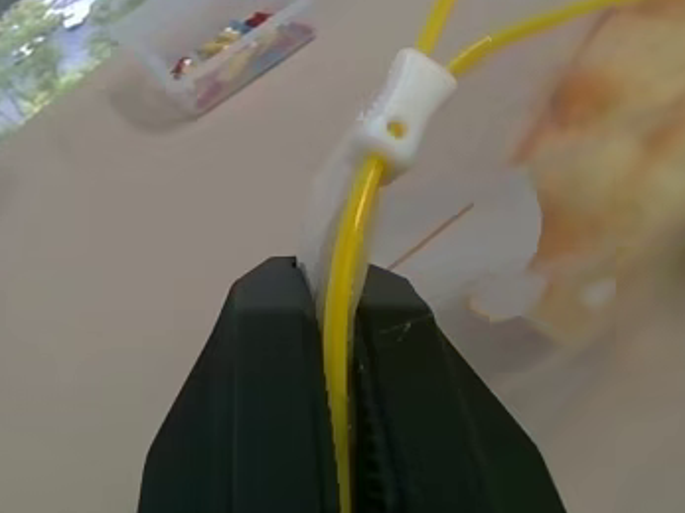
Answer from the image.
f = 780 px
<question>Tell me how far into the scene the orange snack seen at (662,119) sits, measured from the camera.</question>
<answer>It's about 0.153 metres away.</answer>
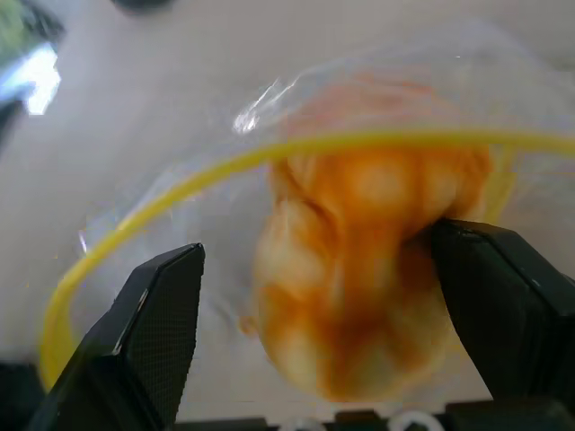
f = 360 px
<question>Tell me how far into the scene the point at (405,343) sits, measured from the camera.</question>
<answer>It's about 0.087 metres away.</answer>
